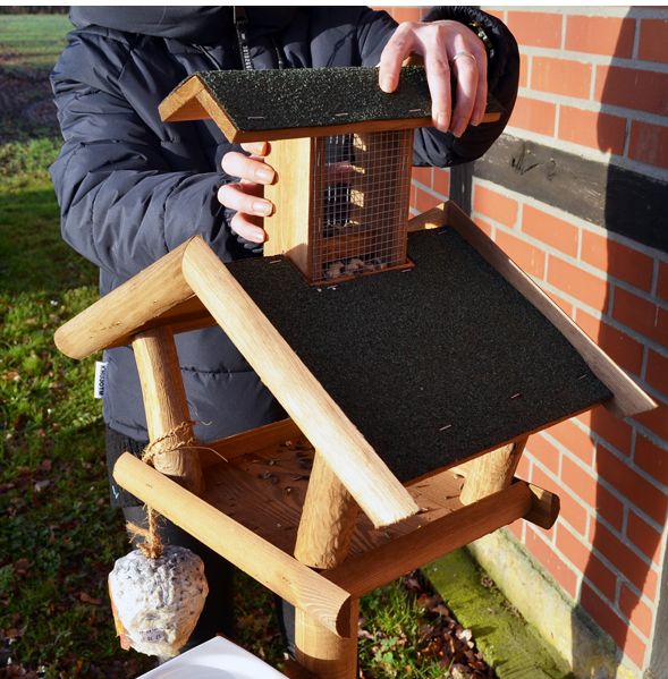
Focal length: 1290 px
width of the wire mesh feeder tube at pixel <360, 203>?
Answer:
8.2 centimeters
